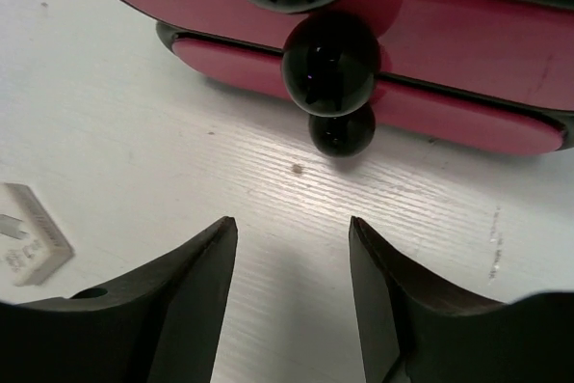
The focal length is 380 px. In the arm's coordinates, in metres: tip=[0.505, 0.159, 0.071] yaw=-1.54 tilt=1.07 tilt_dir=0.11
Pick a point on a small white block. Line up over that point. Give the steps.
Small white block: pixel (35, 247)
Spot straight below the gripper: (311, 233)
Gap right in the image ~ -0.156 m
Gap up in the image ~ -0.008 m
Image right, in the arm's axes = (cos(yaw), sin(yaw)) = (cos(-1.54), sin(-1.54)) = (0.031, -1.000)
Image up, in the arm's axes = (-sin(yaw), cos(yaw)) = (1.000, 0.031)
Move = gap right * image right + gap up * image up = -0.156 * (0.031, -1.000) + (-0.008) * (1.000, 0.031) = (-0.013, 0.156) m
Target = tip + move = (0.505, 0.159) + (-0.013, 0.156) = (0.492, 0.315) m
Length of the move = sqrt((-0.013)**2 + 0.156**2) = 0.157 m
Lined up to begin with (within 0.02 m)? 0.157 >= 0.02, so no
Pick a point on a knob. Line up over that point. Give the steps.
Knob: pixel (330, 58)
Spot straight below the gripper: (311, 233)
Gap right in the image ~ 0.019 m
Gap up in the image ~ 0.043 m
Image right, in the arm's axes = (cos(yaw), sin(yaw)) = (cos(-1.54), sin(-1.54)) = (0.031, -1.000)
Image up, in the arm's axes = (-sin(yaw), cos(yaw)) = (1.000, 0.031)
Move = gap right * image right + gap up * image up = 0.019 * (0.031, -1.000) + 0.043 * (1.000, 0.031) = (0.044, -0.018) m
Target = tip + move = (0.505, 0.159) + (0.044, -0.018) = (0.549, 0.141) m
Length of the move = sqrt(0.044**2 + (-0.018)**2) = 0.048 m
Lined up to begin with (within 0.02 m)? 0.048 >= 0.02, so no
